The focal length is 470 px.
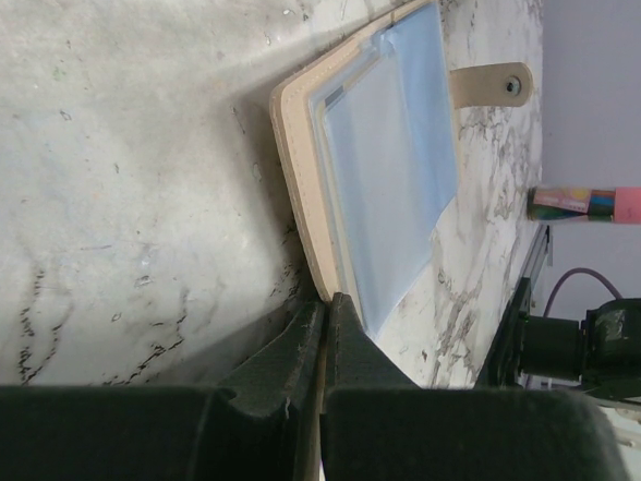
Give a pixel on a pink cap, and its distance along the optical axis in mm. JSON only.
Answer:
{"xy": [632, 205], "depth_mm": 502}

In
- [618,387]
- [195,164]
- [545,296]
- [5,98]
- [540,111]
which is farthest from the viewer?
[545,296]

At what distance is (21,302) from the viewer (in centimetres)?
7.8

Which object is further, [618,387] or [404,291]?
[618,387]

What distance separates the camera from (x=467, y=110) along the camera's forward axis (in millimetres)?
302

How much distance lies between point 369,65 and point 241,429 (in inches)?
5.74

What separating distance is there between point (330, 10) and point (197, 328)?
10.8 centimetres

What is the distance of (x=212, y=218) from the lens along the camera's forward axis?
0.113m

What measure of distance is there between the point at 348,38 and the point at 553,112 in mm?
597

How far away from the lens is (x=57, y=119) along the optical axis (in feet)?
0.267

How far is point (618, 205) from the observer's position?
50.9 centimetres

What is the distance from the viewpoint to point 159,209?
10.0cm

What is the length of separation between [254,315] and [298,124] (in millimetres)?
52

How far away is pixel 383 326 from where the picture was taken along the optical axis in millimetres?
186

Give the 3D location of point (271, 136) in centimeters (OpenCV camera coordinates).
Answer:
(-1.3, -2.8, 13.0)

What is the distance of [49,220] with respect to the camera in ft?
0.266

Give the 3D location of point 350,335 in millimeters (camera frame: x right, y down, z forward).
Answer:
(7, 21, 105)

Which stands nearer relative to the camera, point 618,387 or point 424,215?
point 424,215
